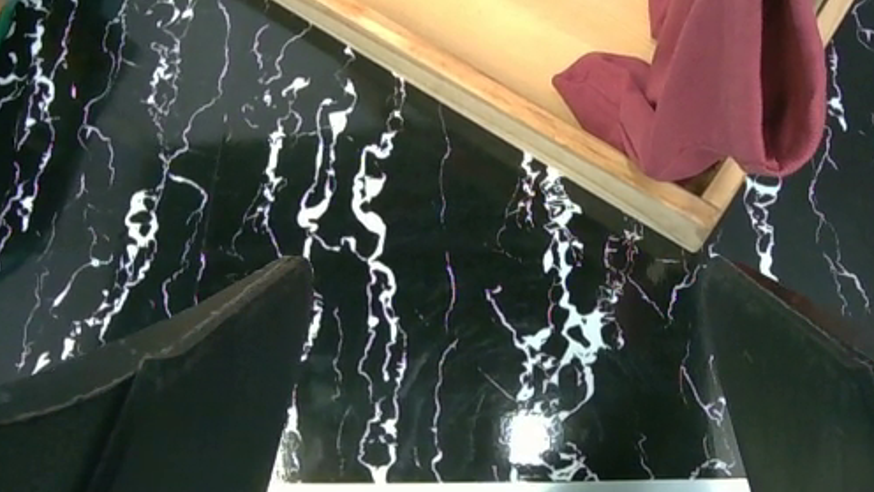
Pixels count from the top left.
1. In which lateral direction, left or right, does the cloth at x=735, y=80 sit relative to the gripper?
right
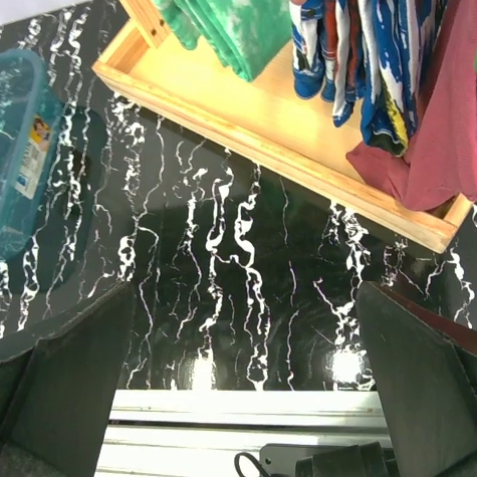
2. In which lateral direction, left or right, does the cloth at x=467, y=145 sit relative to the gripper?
right
